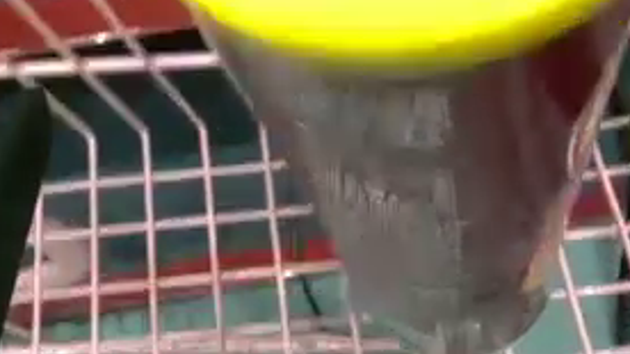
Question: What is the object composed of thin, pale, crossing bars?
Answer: It is a wire rack or basket.

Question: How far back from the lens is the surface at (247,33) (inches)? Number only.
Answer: 3.0

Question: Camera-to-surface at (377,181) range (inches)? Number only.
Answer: 3.9

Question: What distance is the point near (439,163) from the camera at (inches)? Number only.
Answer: 3.7

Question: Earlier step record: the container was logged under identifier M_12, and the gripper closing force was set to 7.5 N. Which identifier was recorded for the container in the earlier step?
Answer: The recorded identifier was M_12.

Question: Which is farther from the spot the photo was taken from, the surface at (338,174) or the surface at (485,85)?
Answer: surface at (338,174)

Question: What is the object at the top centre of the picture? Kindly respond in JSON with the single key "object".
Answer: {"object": "bright yellow lid or rim"}

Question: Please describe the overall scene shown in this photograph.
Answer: A clear, tapered container with a bright yellow top is seen close to the camera, in front of or inside a pale wire rack or basket. Red and teal surfaces are visible through the gaps between the wires. The image is somewhat blurry, and a dark object appears at the left edge.

